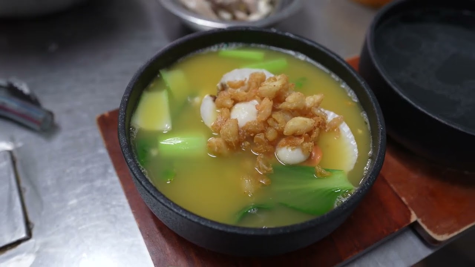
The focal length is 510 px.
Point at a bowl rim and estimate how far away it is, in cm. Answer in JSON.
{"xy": [247, 230], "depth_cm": 31.7}
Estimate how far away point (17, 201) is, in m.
0.411
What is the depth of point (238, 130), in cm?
38.4
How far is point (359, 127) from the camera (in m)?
0.409
